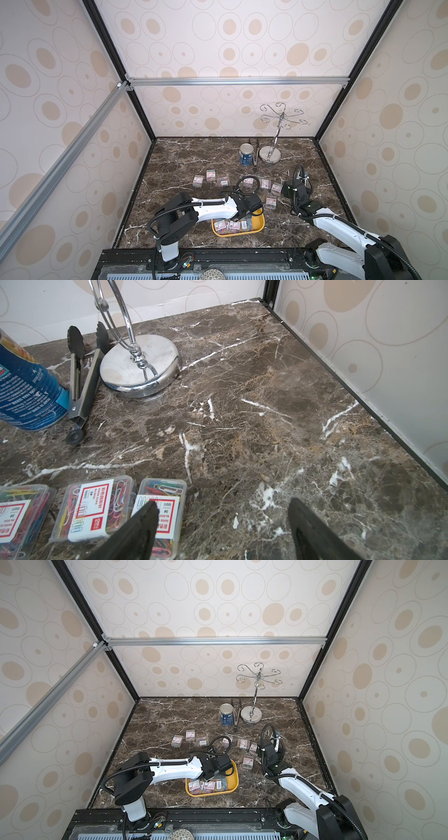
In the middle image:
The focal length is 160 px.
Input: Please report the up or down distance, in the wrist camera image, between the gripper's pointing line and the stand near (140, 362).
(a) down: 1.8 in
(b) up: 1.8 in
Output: (b) up: 1.8 in
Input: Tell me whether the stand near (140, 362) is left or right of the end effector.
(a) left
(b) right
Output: (a) left
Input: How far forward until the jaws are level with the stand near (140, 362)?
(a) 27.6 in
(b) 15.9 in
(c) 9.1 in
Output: (c) 9.1 in
